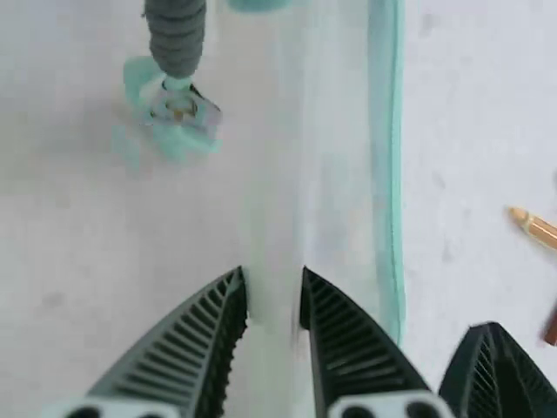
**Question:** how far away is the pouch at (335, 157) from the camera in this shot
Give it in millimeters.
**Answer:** The camera is 212 mm from the pouch at (335, 157).

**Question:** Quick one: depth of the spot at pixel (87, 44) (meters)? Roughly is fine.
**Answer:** Depth: 0.18 m.

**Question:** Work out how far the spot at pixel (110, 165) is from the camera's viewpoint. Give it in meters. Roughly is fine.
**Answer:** The spot at pixel (110, 165) sits about 0.19 m away.

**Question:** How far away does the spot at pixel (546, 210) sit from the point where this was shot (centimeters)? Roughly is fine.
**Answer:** 25 cm or so.

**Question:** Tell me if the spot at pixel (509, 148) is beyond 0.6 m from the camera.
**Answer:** no

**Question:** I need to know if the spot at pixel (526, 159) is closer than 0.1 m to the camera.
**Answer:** no

